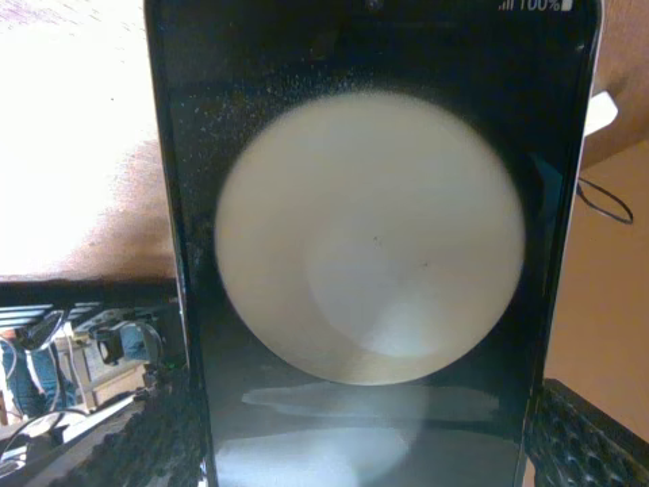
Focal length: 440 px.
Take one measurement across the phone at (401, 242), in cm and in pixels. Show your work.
Real size ~ 7.0 cm
Edge pixels: (175, 242), (564, 242)
Apparent size = 564 - 175 = 389 px
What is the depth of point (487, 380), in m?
0.09
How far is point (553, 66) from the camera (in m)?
0.07
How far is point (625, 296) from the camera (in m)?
0.82
